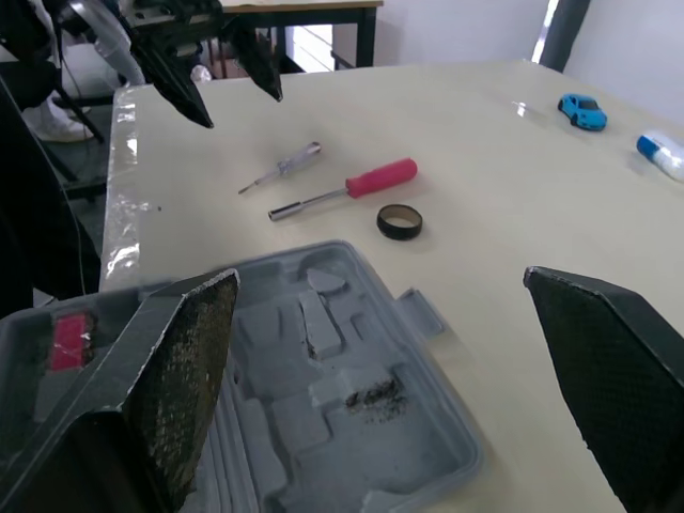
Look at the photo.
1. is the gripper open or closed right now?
it's open
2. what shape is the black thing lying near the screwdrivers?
a round ring
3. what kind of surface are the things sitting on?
they're on a pale cream tabletop with clear tape along one edge.
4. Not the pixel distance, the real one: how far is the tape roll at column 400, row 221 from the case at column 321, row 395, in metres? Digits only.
0.202
